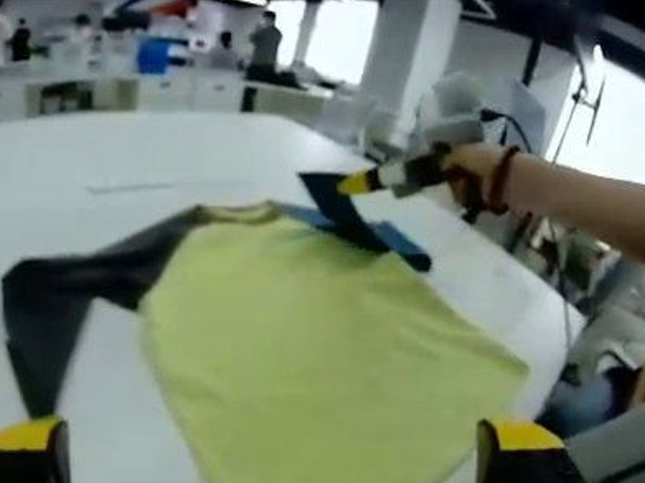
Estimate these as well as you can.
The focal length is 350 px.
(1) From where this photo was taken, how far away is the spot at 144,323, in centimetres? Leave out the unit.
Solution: 27.4
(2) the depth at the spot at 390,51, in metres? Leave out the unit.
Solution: 4.189
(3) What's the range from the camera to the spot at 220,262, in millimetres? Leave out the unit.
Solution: 376
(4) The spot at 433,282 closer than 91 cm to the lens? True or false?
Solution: True.
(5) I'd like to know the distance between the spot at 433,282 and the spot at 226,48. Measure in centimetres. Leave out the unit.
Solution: 460.9
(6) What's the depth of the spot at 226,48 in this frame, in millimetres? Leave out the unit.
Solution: 4029
